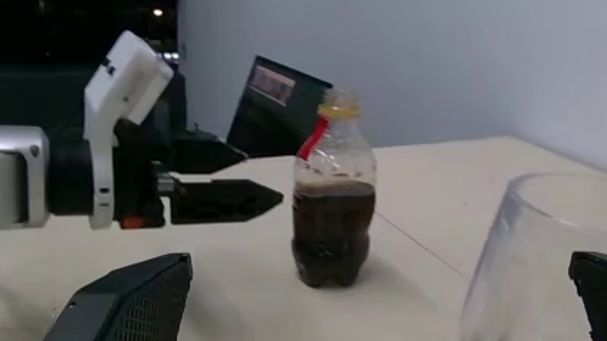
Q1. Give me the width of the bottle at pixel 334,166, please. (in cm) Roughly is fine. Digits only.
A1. 6

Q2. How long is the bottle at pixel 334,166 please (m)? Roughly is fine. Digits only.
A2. 0.15

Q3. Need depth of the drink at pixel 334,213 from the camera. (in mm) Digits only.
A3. 414

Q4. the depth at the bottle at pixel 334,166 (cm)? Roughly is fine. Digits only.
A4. 41

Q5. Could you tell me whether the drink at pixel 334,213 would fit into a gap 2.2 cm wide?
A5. No.

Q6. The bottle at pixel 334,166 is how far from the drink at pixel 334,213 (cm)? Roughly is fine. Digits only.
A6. 3

